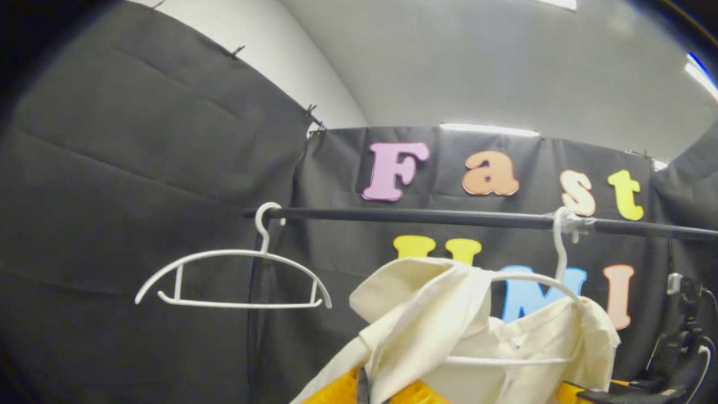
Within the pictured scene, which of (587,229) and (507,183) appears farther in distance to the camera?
(507,183)

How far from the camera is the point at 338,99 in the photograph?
2493mm

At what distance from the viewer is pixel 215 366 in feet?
2.249

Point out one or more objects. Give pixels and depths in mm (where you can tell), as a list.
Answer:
- black rail [468, 218]: 303 mm
- cloth wall [117, 207]

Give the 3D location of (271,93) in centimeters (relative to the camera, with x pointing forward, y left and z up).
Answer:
(127.8, 47.7, 69.3)

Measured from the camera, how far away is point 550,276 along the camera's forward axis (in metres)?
0.728

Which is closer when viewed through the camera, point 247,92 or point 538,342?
point 538,342

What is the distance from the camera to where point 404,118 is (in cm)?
303.5

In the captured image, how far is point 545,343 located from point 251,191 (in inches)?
44.09

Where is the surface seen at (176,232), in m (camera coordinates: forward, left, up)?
(0.716, 0.615, -0.091)

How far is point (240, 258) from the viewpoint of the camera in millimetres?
937

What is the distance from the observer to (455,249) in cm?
91.0

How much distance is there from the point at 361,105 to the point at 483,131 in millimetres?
2123

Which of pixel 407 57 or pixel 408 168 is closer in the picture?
pixel 408 168

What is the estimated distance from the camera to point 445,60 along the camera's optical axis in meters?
2.018

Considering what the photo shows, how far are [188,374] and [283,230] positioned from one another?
81.7 centimetres

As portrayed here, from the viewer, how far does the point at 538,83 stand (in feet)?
5.890

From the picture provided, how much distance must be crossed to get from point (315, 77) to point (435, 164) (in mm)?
1636
